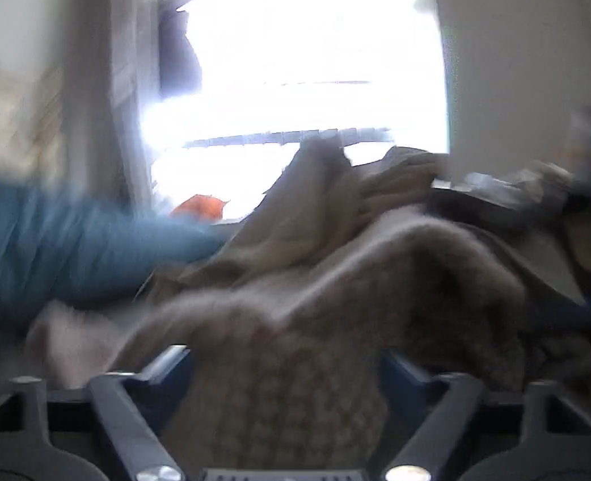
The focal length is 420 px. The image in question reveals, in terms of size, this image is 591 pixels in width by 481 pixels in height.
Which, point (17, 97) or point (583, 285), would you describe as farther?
point (17, 97)

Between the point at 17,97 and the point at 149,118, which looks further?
the point at 149,118

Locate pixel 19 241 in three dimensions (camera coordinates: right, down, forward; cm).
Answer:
(-41.8, -0.3, 54.4)

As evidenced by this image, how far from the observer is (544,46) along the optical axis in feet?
6.579

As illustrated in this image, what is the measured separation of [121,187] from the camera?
201.1cm

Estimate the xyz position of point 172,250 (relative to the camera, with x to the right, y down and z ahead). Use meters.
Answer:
(-0.295, 0.024, 0.993)

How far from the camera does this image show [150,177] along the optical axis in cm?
203.6

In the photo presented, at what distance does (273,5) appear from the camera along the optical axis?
8.139ft

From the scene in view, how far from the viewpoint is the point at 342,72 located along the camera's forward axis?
2.530m

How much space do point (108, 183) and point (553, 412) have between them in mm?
2197

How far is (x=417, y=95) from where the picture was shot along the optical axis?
2406 mm

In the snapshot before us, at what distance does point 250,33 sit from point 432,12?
113.9 centimetres

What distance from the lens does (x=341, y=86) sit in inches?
100.09

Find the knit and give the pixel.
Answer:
[297,377]

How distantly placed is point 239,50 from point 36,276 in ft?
7.550

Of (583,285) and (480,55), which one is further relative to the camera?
(480,55)

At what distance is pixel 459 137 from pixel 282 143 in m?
1.040

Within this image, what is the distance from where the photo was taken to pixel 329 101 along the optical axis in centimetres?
255.3

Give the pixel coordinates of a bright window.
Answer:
(297, 54)
